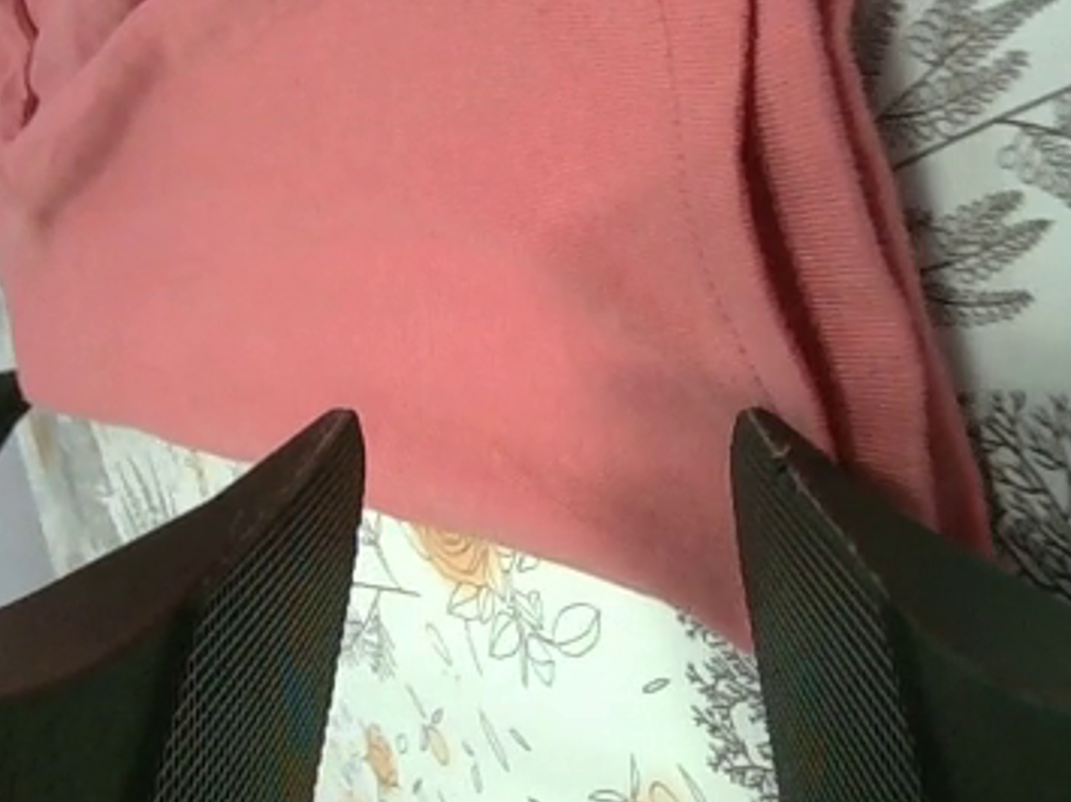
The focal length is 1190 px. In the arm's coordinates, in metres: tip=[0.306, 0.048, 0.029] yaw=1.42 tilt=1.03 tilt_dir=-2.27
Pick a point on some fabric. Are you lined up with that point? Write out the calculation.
Fabric: pixel (393, 70)
Where the gripper would land if lowered vertically: (666, 392)
Offset right in the picture: about -0.074 m
Offset up in the picture: about 0.030 m
Picture right, in the arm's axes = (cos(yaw), sin(yaw)) = (cos(1.42), sin(1.42)) = (0.150, 0.989)
Picture up, in the arm's axes = (-sin(yaw), cos(yaw)) = (-0.989, 0.150)
Move = offset right * picture right + offset up * picture up = -0.074 * (0.150, 0.989) + 0.030 * (-0.989, 0.150) = (-0.041, -0.069) m
Target = tip + move = (0.306, 0.048) + (-0.041, -0.069) = (0.265, -0.021) m
Distance to move = sqrt((-0.041)^2 + (-0.069)^2) = 0.080 m
Lined up (within 0.02 m)? 0.080 >= 0.02, so no
